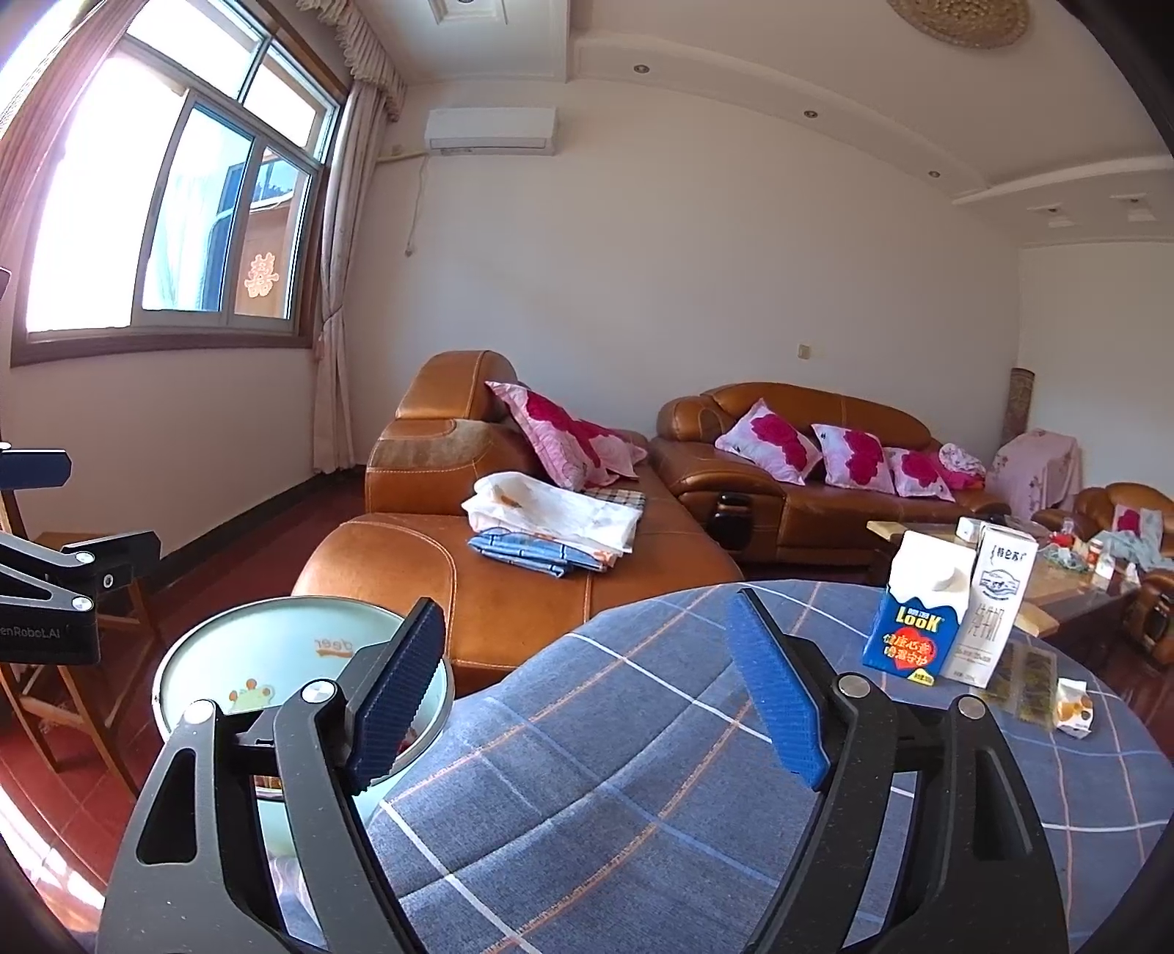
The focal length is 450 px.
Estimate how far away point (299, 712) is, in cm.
6.2
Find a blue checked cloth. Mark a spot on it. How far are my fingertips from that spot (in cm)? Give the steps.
Where the fingertips would meet: at (584, 606), depth ~ 12.9 cm
Blue checked cloth: at (527, 551), depth ~ 92.3 cm
Ahead = object depth - fingertip depth = 92.3 - 12.9 = 79.4 cm
Right of the fingertips ~ -11.0 cm
Down from the fingertips ~ 10.7 cm
Straight-line distance = sqrt(ahead**2 + right**2 + down**2) = sqrt(79.4**2 + (-11.0)**2 + 10.7**2) = 80.9 cm
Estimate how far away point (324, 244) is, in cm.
195.0
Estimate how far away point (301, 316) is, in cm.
203.5
